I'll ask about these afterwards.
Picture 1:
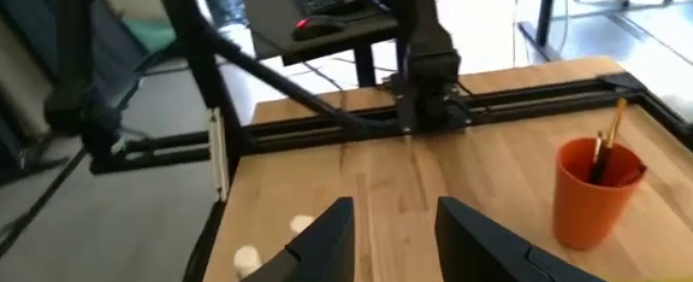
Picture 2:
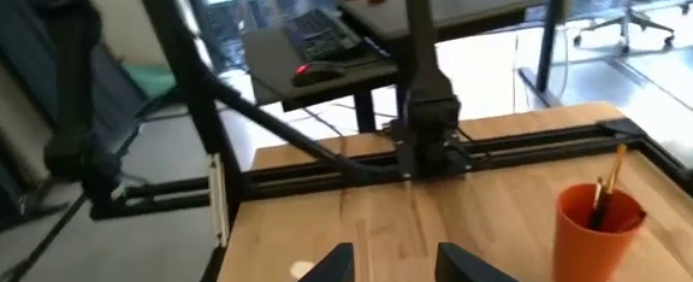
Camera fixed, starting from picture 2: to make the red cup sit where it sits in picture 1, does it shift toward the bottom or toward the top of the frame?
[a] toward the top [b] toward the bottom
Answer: a
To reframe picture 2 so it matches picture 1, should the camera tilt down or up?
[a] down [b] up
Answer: a
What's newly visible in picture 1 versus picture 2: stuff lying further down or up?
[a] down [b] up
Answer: a
